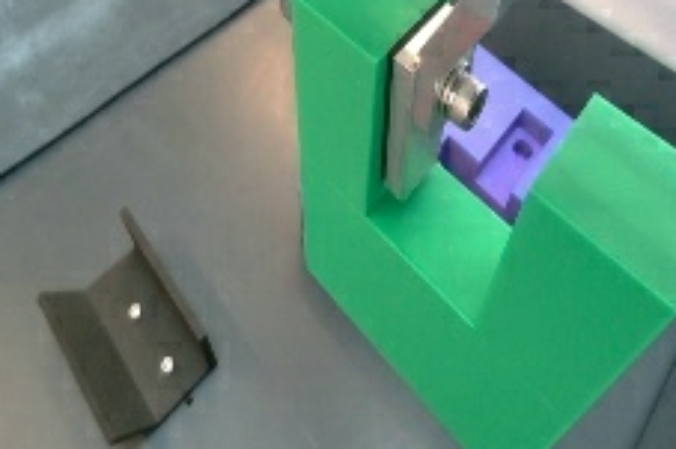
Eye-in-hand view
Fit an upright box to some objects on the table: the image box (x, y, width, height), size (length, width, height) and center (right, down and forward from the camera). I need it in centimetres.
1. black metal bracket: [39, 208, 178, 235], [11.9, 8.7, 4.8], [-17.1, 6.4, 37.5] cm

